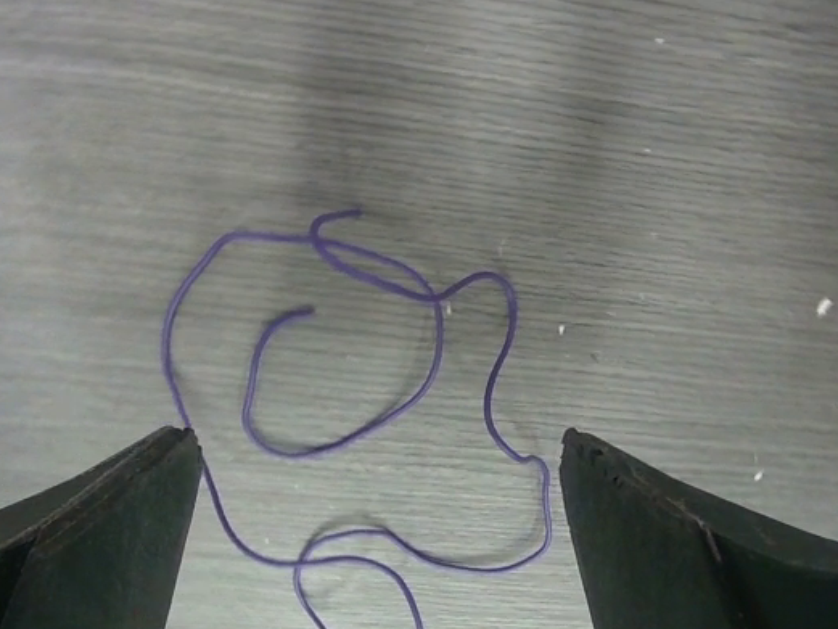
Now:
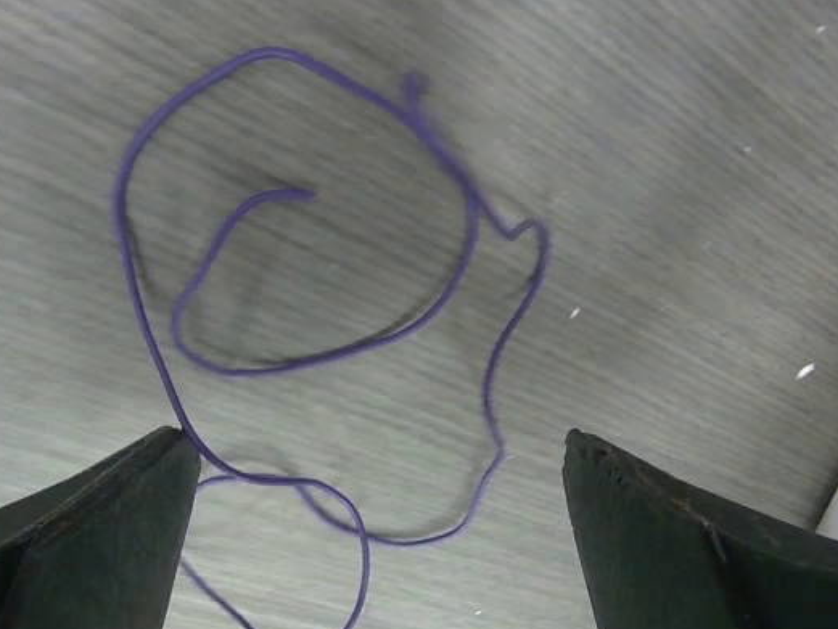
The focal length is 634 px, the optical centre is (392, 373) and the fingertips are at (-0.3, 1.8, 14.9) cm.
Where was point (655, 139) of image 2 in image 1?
[559, 174]
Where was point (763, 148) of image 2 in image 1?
[661, 144]
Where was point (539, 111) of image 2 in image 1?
[454, 193]
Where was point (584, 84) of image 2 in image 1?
[480, 160]
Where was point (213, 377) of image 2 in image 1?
[292, 466]
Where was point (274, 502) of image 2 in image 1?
[378, 553]
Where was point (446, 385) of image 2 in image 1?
[479, 421]
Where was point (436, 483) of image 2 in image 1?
[507, 505]
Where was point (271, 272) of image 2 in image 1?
[304, 377]
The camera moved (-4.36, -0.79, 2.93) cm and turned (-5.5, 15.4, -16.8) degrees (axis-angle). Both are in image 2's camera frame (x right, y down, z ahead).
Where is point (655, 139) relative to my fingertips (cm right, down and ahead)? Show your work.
In image 1: (559, 174)
Lens distortion: small
Corrected for the turn = (559, 174) rotated by (5.5, -15.4, 16.8) degrees = (448, 148)
Shift in x = 448 - 655 = -207 px
Pixels from centre = 448 - 392 = 56 px
Depth = (focal length × move right - pixels from centre × move ahead) / shift = (634 × (-4.36) - 56 × 2.93) / (-207) = (-2764.24 - 164.08) / (-207) = -2928.32 / (-207) = 14.1 cm
Right of the camera = (x - centre x) × depth / focal length = (655 - 392) × 14.1 / 634 = 5.8 cm
Down from the camera = (y - centre y) × depth / focal length = (139 - 373) × 14.1 / 634 = -5.2 cm
Offset = (right, down, depth) - fingertips = (5.8, -5.2, 14.1) - (-0.3, 1.8, 14.9) = (6.1, -7.0, -0.8) cm
Between the fingers? no
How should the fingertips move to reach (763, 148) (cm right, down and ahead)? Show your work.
In image 1: (661, 144)
Lens distortion: small
Corrected for the turn = (661, 144) rotated by (5.5, -15.4, 16.8) degrees = (543, 157)
Shift in x = 543 - 763 = -220 px
Pixels from centre = 543 - 392 = 151 px
Depth = (focal length × move right - pixels from centre × move ahead) / shift = (634 × (-4.36) - 151 × 2.93) / (-220) = (-2764.24 - 442.43) / (-220) = -3206.67 / (-220) = 14.6 cm
Right of the camera = (x - centre x) × depth / focal length = (763 - 392) × 14.6 / 634 = 8.5 cm
Down from the camera = (y - centre y) × depth / focal length = (148 - 373) × 14.6 / 634 = -5.2 cm
Offset = (right, down, depth) - fingertips = (8.5, -5.2, 14.6) - (-0.3, 1.8, 14.9) = (8.8, -7.0, -0.3) cm
Between the fingers? no
